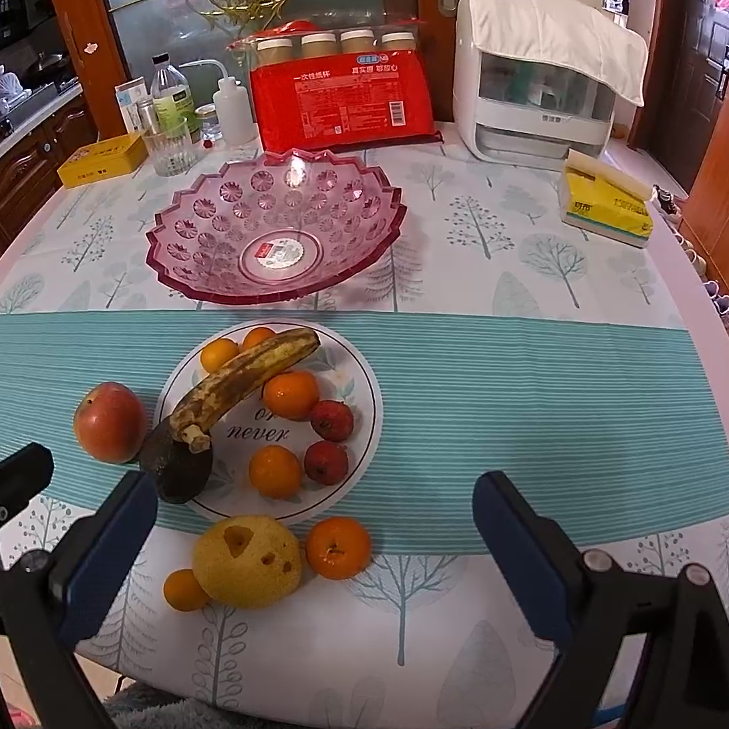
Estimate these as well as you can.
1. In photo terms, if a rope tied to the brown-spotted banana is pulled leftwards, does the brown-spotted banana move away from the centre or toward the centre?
Away from the centre
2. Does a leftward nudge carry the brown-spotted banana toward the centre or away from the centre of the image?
Away from the centre
